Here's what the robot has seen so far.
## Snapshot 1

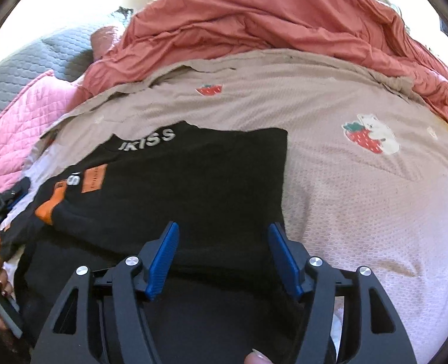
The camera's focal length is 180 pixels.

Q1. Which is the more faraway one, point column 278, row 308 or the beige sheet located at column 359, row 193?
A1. the beige sheet located at column 359, row 193

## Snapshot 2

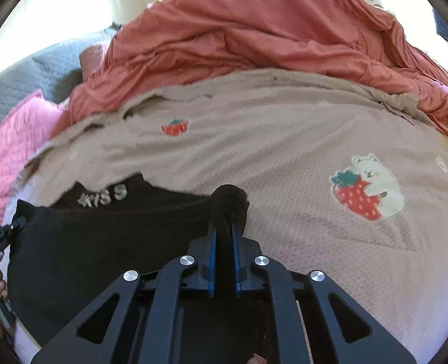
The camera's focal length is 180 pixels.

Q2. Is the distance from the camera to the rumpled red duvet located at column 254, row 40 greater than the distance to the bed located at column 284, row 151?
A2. yes

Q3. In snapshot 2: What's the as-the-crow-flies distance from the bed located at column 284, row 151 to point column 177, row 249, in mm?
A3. 164 millimeters

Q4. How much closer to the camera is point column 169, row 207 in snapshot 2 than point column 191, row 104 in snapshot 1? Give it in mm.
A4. 134 millimeters

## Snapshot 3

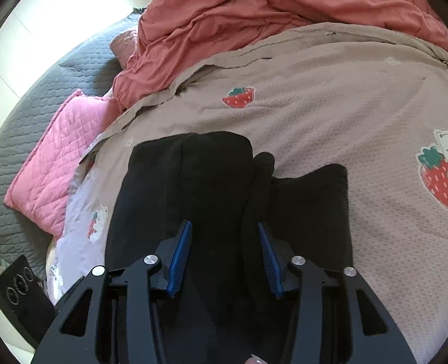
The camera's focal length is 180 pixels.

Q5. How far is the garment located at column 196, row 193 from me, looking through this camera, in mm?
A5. 132 millimeters

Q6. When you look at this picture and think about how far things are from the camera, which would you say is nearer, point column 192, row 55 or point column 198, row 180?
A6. point column 198, row 180

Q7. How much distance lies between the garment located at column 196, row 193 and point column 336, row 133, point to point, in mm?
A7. 147 millimeters

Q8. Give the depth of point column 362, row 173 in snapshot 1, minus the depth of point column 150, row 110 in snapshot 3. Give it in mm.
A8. -289 millimeters

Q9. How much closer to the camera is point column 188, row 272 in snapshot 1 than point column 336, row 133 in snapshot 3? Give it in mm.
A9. 26 millimeters

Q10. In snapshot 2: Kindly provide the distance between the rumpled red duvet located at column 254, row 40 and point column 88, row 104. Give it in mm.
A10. 523 millimeters

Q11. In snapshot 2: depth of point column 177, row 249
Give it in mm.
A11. 142 millimeters

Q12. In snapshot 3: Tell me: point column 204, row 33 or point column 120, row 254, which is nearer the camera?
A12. point column 120, row 254

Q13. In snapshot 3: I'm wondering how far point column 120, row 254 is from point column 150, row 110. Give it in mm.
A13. 426 millimeters

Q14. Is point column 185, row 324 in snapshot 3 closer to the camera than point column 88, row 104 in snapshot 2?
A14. yes

